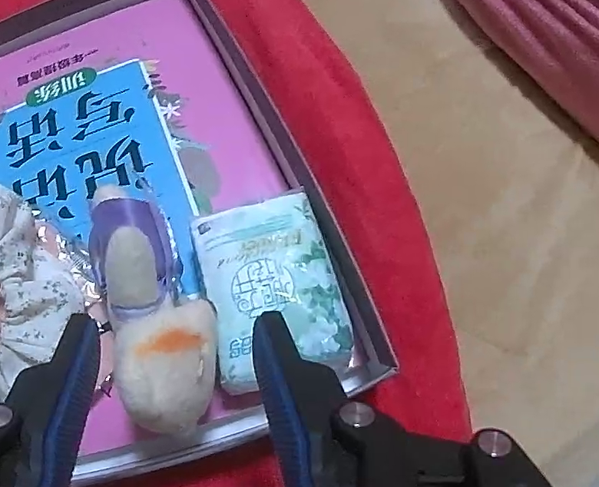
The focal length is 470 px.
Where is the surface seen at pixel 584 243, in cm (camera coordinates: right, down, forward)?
(16.9, 0.4, 24.0)

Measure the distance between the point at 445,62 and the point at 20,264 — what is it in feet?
0.916

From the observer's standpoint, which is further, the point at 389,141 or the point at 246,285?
the point at 389,141

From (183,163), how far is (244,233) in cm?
7.1

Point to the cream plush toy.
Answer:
[166, 359]

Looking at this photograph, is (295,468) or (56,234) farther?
(56,234)

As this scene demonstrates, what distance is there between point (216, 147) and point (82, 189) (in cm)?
7.7

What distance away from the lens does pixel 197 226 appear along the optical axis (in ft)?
0.659

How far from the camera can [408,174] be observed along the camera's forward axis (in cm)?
25.1

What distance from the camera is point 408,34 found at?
0.301m

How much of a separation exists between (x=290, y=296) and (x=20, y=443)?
0.409 ft

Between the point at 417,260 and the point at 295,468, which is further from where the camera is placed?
the point at 417,260

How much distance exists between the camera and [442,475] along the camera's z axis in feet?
0.249

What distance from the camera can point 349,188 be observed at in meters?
0.229

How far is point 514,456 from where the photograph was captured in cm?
7.5

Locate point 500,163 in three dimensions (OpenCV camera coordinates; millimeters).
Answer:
(120, -43, 257)

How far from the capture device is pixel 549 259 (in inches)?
9.25

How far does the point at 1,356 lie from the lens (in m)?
0.160
